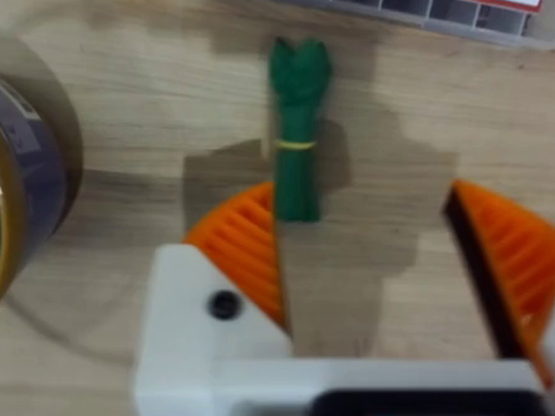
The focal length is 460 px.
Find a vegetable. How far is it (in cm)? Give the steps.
Pixel: (298, 127)
Opposite edges: (299, 44), (299, 221)
Size in pixels = 221 - 44 = 177 px
Real size: about 8.9 cm
Depth = focal length * real size / size in pixels = 460 * 8.9 / 177 = 23.1 cm
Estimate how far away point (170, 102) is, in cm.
23.7
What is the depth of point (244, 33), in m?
0.234
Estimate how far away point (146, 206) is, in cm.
24.7
